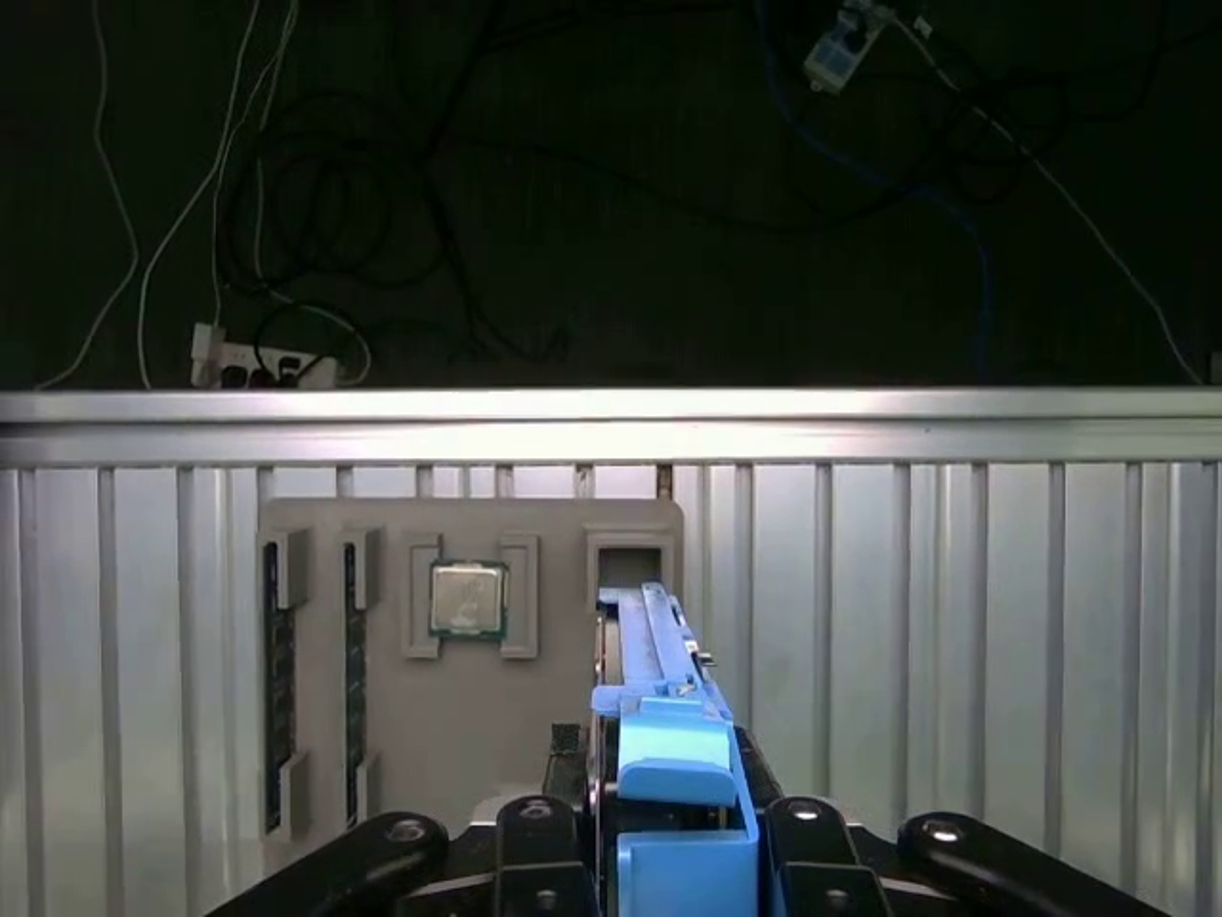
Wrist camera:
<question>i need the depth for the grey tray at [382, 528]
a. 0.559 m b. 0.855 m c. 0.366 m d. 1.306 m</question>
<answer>c</answer>
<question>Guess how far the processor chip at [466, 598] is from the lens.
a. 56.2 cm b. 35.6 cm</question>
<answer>b</answer>
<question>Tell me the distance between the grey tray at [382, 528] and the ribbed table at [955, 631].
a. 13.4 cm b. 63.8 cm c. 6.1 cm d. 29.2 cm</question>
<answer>d</answer>
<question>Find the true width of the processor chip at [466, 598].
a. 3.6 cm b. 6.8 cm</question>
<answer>a</answer>
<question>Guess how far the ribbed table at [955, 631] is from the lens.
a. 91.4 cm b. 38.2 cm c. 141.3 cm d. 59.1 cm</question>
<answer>b</answer>
